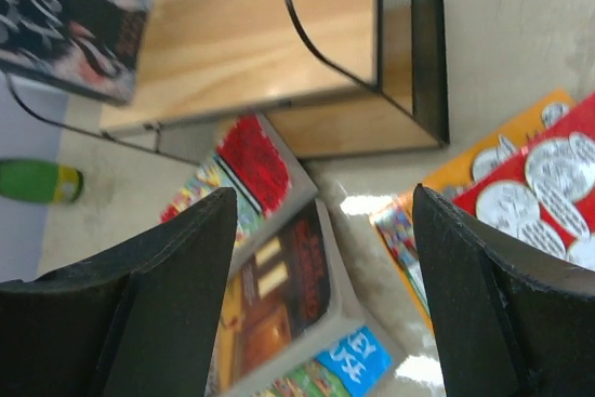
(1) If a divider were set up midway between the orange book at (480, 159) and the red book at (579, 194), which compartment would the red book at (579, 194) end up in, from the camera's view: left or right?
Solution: Right.
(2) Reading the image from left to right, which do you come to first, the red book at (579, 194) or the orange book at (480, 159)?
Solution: The orange book.
